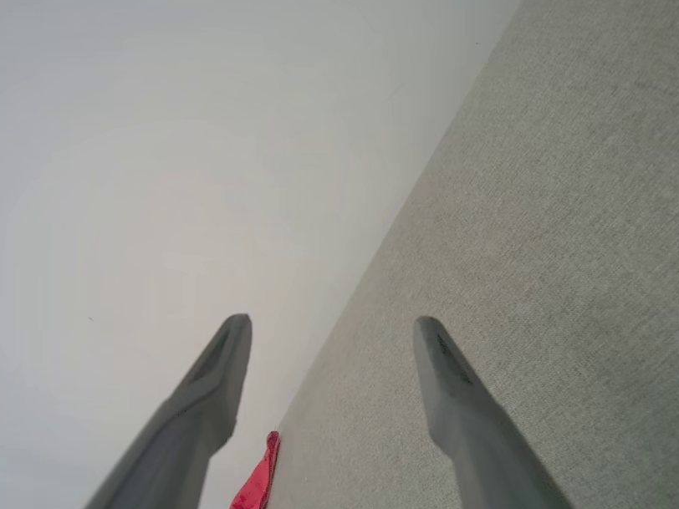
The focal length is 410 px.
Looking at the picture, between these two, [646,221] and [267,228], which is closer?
[646,221]

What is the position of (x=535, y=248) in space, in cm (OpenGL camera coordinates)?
(9.3, 0.3, -19.9)

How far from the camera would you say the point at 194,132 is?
1.656 ft

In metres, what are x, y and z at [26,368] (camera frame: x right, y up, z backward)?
(-0.565, -0.206, -0.713)

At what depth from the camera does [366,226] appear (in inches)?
22.98

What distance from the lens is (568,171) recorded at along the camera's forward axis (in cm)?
19.4

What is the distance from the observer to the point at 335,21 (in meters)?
0.45

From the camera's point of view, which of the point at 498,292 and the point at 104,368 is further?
the point at 104,368

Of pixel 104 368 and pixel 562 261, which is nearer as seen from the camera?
pixel 562 261

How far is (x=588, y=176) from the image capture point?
18.1 centimetres

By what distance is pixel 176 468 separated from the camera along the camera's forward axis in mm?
68

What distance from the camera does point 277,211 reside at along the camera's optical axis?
0.57m

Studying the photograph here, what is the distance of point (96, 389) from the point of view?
748mm

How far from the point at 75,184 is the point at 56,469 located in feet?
2.33

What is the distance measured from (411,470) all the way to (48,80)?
0.56 metres

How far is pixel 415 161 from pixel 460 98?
0.296 ft

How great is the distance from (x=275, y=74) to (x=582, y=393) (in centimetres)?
44.1

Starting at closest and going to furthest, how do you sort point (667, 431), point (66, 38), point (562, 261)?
point (667, 431)
point (562, 261)
point (66, 38)

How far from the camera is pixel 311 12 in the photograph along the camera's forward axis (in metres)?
0.44

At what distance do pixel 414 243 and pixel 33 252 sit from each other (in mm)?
581

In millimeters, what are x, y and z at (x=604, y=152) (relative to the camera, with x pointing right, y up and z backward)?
(113, 43, -177)

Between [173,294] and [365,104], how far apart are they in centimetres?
40.7

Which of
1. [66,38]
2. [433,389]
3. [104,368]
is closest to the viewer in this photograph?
[433,389]
